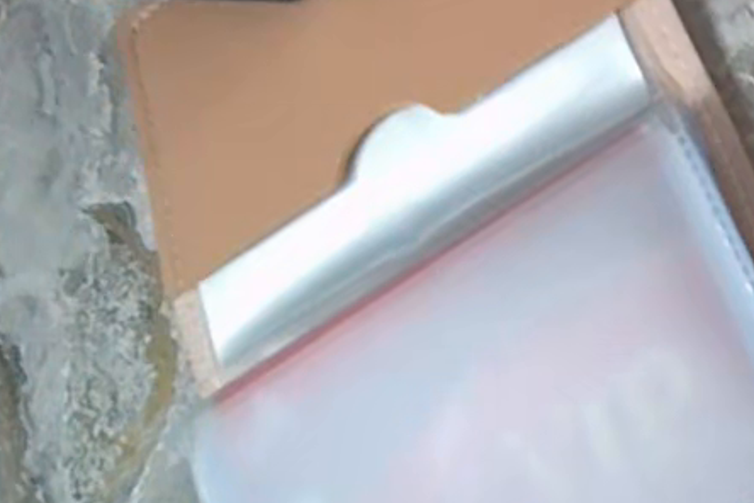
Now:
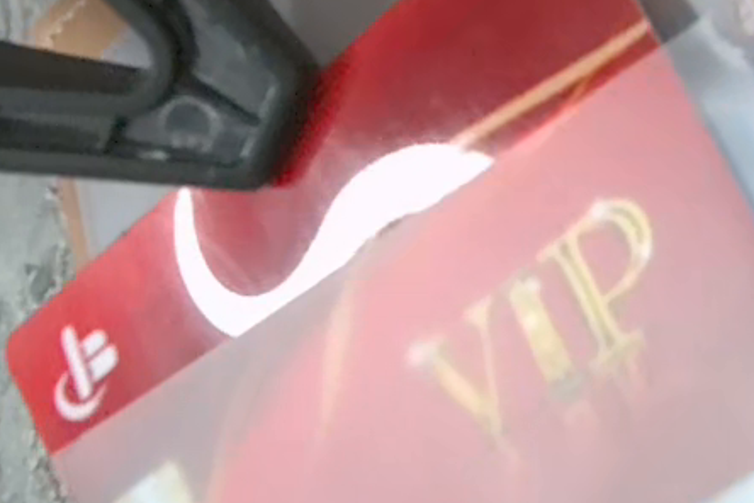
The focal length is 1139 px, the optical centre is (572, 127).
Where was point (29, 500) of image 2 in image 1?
[63, 444]
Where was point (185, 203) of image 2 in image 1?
moved
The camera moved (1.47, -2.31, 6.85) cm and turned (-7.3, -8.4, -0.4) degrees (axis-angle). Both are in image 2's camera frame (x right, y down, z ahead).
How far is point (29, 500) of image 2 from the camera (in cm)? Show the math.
Match in image 1: (63, 444)
Lens distortion: small, but non-square pixels can throw off triangulation
Depth ≈ 16.5 cm
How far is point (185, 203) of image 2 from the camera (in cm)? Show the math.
Match in image 1: it moved, so can't triangulate
Depth ≈ 12.7 cm
